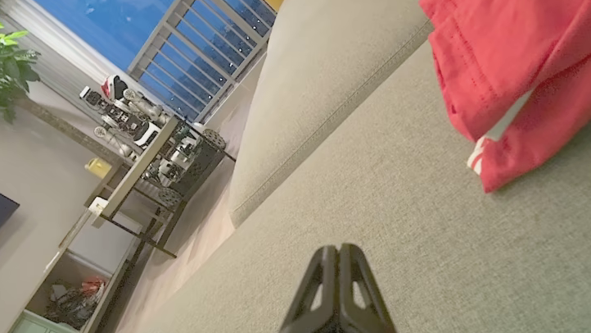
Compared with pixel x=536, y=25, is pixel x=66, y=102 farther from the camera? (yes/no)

Yes

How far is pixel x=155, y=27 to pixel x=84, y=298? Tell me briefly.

Straight line: 2.33 metres.

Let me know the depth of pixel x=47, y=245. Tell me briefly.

Its depth is about 2.76 metres.

